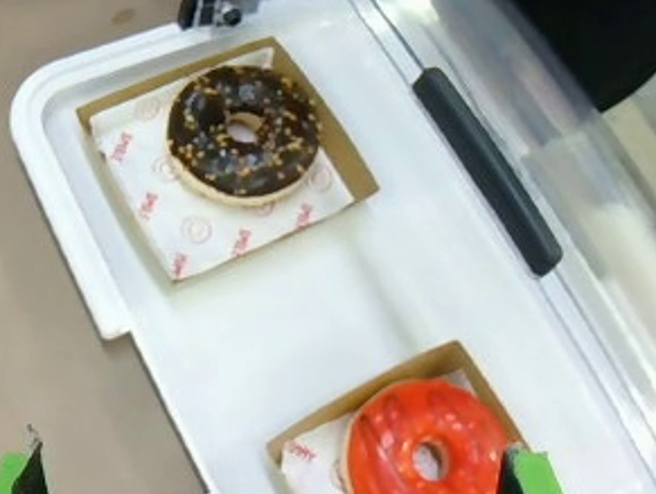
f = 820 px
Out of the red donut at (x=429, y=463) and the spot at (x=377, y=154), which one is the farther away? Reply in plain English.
The spot at (x=377, y=154) lies farther out.
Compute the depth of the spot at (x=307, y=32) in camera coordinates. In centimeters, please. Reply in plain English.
56.2 cm from the camera.
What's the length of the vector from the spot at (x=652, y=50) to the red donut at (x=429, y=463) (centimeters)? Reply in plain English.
Best guess: 41.9 cm.
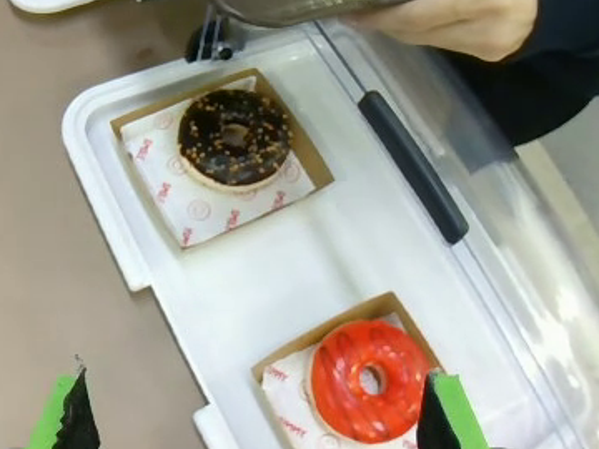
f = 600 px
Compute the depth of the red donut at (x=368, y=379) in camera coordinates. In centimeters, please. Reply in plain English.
43.9 cm from the camera.
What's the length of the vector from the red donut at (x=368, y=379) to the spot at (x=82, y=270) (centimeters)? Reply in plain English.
Best guess: 23.4 cm.
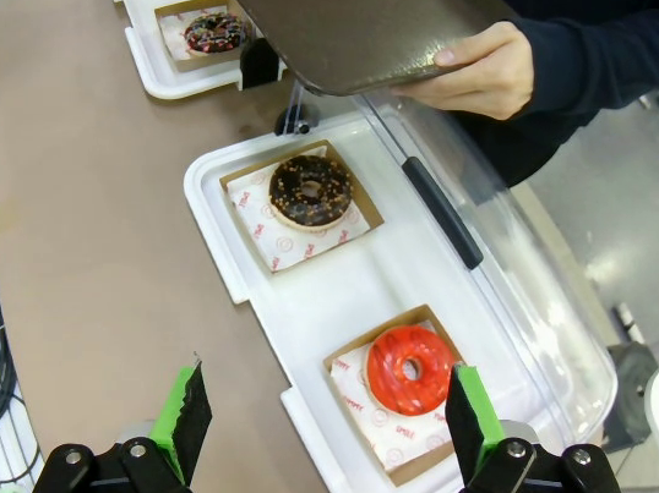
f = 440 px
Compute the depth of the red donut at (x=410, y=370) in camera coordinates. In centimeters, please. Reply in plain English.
43.3 cm from the camera.
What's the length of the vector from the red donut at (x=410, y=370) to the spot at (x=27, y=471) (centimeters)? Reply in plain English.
Best guess: 51.7 cm.
